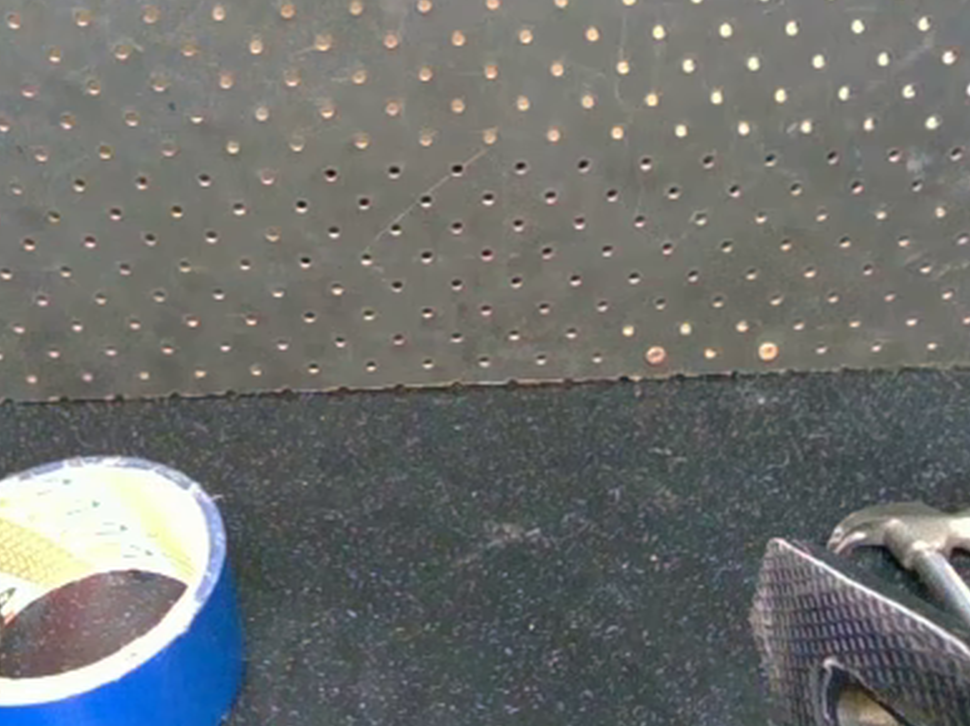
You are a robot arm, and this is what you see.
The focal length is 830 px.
<question>What advance is still needed to bring the fingertips level with the blue tape roll?
Options: 12.2cm | 6.3cm</question>
<answer>6.3cm</answer>
<question>need to line up on the blue tape roll, how much each way
Options: right by 5.9cm; down by 11.9cm | left by 5.9cm; up by 11.9cm | left by 5.9cm; down by 11.9cm | right by 5.9cm; up by 11.9cm</question>
<answer>left by 5.9cm; down by 11.9cm</answer>
